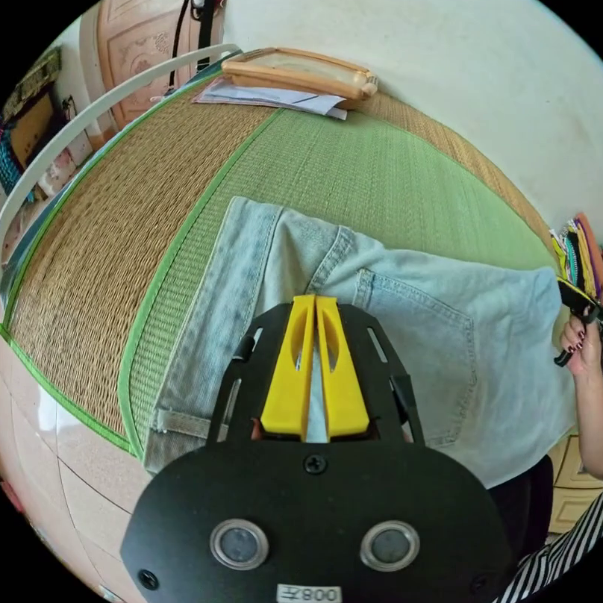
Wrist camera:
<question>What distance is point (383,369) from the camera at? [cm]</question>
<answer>approximately 7.6 centimetres</answer>
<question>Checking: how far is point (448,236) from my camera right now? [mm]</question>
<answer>approximately 222 millimetres</answer>
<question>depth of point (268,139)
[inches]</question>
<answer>approximately 8.3 inches</answer>
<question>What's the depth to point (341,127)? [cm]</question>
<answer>approximately 25.0 centimetres</answer>
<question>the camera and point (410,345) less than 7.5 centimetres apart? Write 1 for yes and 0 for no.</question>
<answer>0</answer>
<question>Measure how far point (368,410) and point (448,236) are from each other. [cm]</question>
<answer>approximately 25.8 centimetres</answer>
